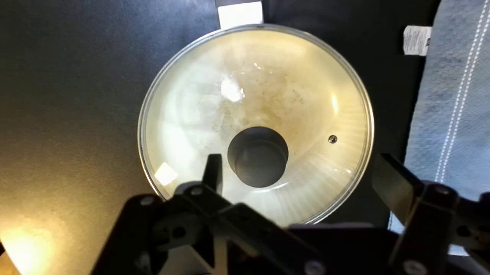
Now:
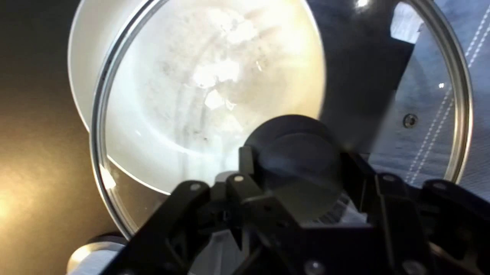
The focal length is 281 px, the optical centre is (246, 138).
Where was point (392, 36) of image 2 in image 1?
[405, 54]
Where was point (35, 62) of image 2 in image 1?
[90, 152]
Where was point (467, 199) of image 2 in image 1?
on the gripper
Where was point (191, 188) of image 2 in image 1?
on the gripper
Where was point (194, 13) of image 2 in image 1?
[230, 76]
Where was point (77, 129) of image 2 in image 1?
hidden
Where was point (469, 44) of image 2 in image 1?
[472, 44]
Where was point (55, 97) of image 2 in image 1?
[115, 176]
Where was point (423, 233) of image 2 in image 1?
on the gripper
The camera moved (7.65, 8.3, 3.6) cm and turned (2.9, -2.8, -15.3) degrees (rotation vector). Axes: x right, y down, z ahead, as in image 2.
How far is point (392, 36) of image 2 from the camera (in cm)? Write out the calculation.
Match in image 1: (405, 54)
Lens distortion: small
Corrected for the turn = (405, 54) rotated by (-2.9, 2.8, 15.3) degrees = (437, 114)
Parallax in y = 114 − 36 = 78 px
Pixels from centre = 114 − 138 = -24 px
Depth = (focal length × move down − pixels from centre × move ahead) / parallax = (281 × 8.3 − (-24) × 3.6) / 78 = (2332.3 − (-86.4)) / 78 = 2418.7 / 78 = 31.0 cm
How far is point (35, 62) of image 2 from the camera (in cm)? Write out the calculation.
Match in image 1: (90, 152)
Lens distortion: small
Corrected for the turn = (90, 152) rotated by (-2.9, 2.8, 15.3) degrees = (107, 127)
Parallax in x = 107 − 35 = 72 px
Pixels from centre = 107 − 246 = -139 px
Depth = (focal length × move right − pixels from centre × move ahead) / parallax = (281 × 7.65 − (-139) × 3.6) / 72 = (2149.65 − (-500.4)) / 72 = 2650.05 / 72 = 36.8 cm
